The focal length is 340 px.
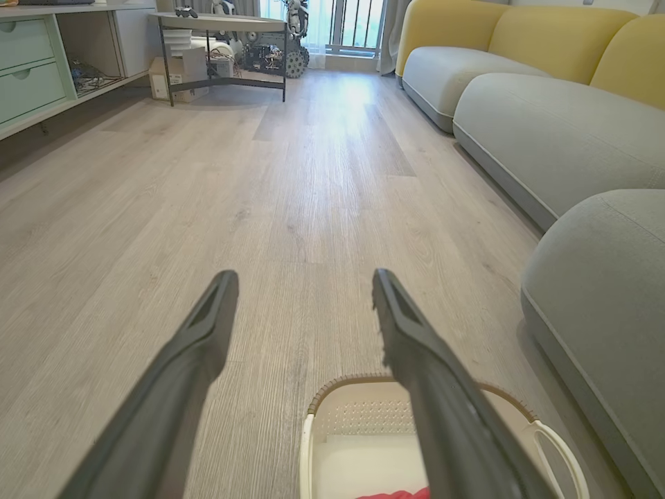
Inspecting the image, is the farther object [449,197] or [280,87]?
[280,87]

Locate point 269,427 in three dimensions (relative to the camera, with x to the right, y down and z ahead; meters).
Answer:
(-0.103, 0.289, 0.550)

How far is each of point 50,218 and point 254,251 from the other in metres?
0.646

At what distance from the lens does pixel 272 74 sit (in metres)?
2.990

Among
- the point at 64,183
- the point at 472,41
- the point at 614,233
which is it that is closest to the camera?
the point at 614,233

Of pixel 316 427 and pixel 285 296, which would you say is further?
pixel 285 296

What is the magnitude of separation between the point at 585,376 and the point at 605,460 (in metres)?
0.153

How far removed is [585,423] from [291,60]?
3.154 m

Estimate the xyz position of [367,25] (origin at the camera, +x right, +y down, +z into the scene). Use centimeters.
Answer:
(35.8, -231.3, 339.6)

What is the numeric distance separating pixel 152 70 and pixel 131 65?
0.204 m

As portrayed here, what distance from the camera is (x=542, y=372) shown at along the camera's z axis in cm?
68.5

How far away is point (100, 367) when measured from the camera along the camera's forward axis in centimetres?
60.0

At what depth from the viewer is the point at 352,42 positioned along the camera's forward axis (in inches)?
136.99

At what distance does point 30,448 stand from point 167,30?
2104 millimetres

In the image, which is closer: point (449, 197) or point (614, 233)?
point (614, 233)

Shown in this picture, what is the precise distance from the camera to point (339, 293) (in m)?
0.814

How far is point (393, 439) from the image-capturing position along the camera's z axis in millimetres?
500

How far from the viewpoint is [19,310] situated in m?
0.684

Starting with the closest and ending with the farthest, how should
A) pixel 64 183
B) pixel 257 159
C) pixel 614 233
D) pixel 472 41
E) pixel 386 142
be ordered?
pixel 614 233 < pixel 64 183 < pixel 257 159 < pixel 386 142 < pixel 472 41

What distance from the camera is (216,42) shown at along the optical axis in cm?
255.8

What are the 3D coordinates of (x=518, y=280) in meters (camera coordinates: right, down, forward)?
(0.488, 0.081, 0.913)

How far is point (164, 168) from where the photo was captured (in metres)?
1.275

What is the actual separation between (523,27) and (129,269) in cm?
258.5
